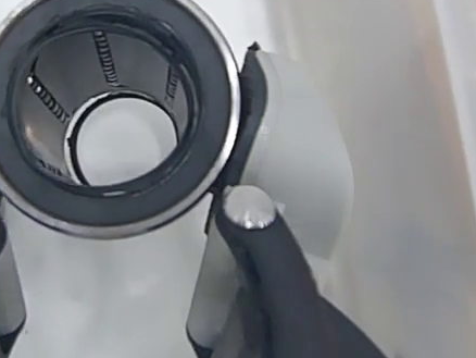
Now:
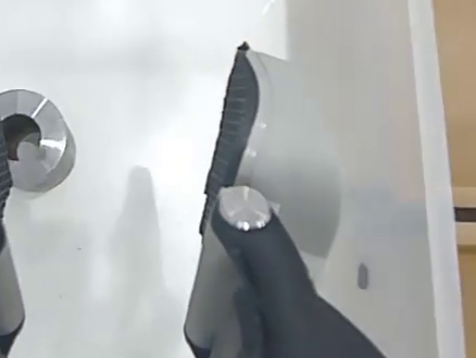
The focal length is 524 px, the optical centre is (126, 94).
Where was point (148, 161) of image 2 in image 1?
hidden
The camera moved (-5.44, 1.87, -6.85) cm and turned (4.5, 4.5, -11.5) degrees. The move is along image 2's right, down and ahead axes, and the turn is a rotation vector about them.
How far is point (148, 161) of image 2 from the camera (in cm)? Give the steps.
Same point in image 1: hidden, so can't triangulate
Depth ≈ 25.0 cm
